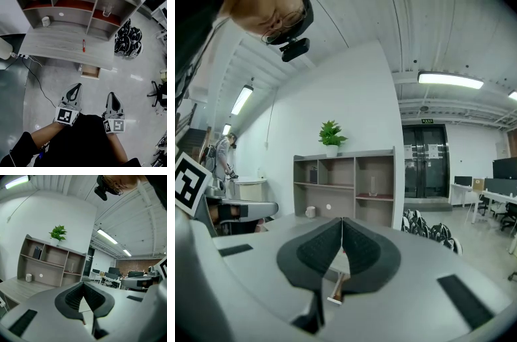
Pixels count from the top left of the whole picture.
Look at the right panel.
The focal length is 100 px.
Input: I'm wondering how far the surface at <419, 177> is from the surface at <415, 213>. Use centimetres. Round it. Use a full sentence.
Output: Going straight from the surface at <415, 213> to the surface at <419, 177> covers 173 centimetres.
Input: how far away is the surface at <419, 177> from the camera in this shot
Use centimetres. Round it. Use a full sentence.
Output: Along the camera's viewing axis, the surface at <419, 177> is 283 centimetres out.
Input: What's the depth to the surface at <305, 98> in centimetres? Round it. Tell me briefly.
Output: The surface at <305, 98> is at a depth of 107 centimetres.
Input: Distance from the surface at <305, 98> to the surface at <329, 127> in centimetres? Round it. Use a full sentence.
Output: The estimated distance from the surface at <305, 98> to the surface at <329, 127> is 82 centimetres.
Input: How much distance separates the camera from the surface at <329, 127> in centimetres? Round it. Use a full sentence.
Output: From the lens, the surface at <329, 127> is about 69 centimetres away.
Input: i need the depth for the surface at <415, 213>
Use centimetres. Round it. Use a full sentence.
Output: From where the picture was taken, the surface at <415, 213> is about 160 centimetres away.
Input: Checking: how far is the surface at <284, 127> from my camera right now in centimetres? Round it. Use a full sentence.
Output: Measured from the camera, the surface at <284, 127> is 122 centimetres away.
Input: Figure out whether the surface at <364, 201> or the surface at <298, 141> is nearer the camera. Use a full sentence.
Output: Between the surface at <364, 201> and the surface at <298, 141>, the nearer to the camera turns out to be the surface at <364, 201>.
